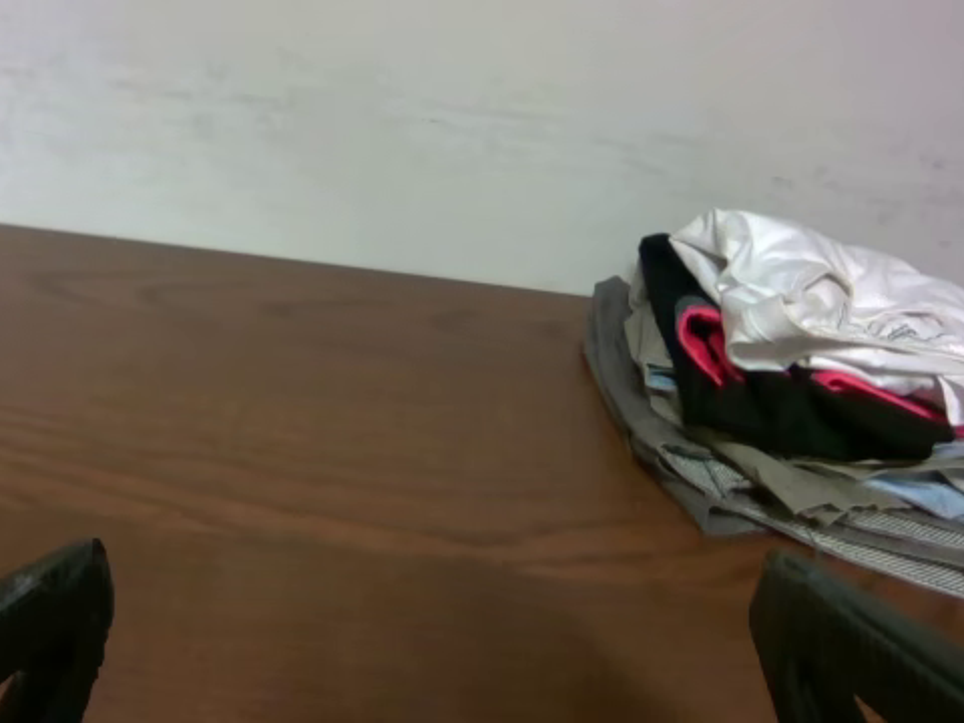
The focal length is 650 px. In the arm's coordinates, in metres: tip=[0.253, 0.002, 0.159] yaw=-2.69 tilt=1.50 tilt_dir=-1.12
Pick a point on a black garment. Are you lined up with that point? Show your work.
Black garment: pixel (802, 420)
Going straight down, the gripper lands: below the picture
Error right in the picture ≈ 0.196 m
Error up in the picture ≈ 0.215 m
Picture right, in the arm's axes = (cos(yaw), sin(yaw)) = (cos(-2.69), sin(-2.69)) = (-0.900, -0.436)
Picture up, in the arm's axes = (-sin(yaw), cos(yaw)) = (0.436, -0.900)
Move = error right × picture right + error up × picture up = 0.196 × (-0.900, -0.436) + 0.215 × (0.436, -0.900) = (-0.083, -0.279) m
Target = tip + move = (0.253, 0.002) + (-0.083, -0.279) = (0.170, -0.277) m
Length of the move = √((-0.083)² + (-0.279)²) = 0.291 m
Lined up (within 0.02 m)? 0.291 ≥ 0.02, so no
